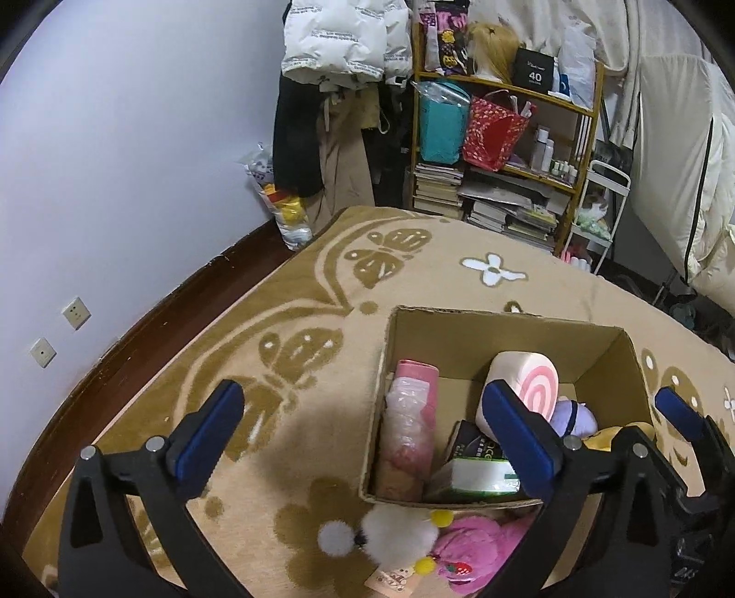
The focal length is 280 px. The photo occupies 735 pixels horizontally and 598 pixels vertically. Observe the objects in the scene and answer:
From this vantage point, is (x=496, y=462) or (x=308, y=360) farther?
(x=308, y=360)

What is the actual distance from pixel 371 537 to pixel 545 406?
0.566 ft

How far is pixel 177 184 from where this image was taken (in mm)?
796

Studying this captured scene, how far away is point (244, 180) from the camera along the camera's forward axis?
1.046m

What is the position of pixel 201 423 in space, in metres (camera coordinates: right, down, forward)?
(-0.052, 0.039, 0.074)

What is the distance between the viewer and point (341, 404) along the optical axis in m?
0.277

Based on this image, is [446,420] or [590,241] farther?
[590,241]

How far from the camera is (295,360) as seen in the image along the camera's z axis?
33.1 centimetres

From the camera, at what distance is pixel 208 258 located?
3.475ft

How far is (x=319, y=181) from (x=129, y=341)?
3.216 ft

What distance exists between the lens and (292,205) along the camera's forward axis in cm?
109.9

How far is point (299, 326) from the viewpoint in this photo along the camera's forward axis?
36.8 centimetres

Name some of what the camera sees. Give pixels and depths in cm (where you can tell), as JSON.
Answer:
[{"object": "white pompom toy", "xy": [395, 536], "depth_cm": 14.8}, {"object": "pink plush", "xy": [473, 547]}, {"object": "wall", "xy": [115, 184]}, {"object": "open cardboard box", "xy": [505, 322], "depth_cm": 21.3}, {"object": "pink swirl cushion", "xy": [528, 388], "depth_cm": 19.2}, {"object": "purple plush", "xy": [574, 416], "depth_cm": 19.6}]

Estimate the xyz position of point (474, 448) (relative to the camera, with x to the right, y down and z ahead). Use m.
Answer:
(0.100, 0.133, 0.216)

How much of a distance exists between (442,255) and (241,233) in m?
1.004

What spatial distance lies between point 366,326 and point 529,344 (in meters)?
0.192

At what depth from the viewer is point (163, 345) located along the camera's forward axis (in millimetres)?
910

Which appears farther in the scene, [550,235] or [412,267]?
[550,235]
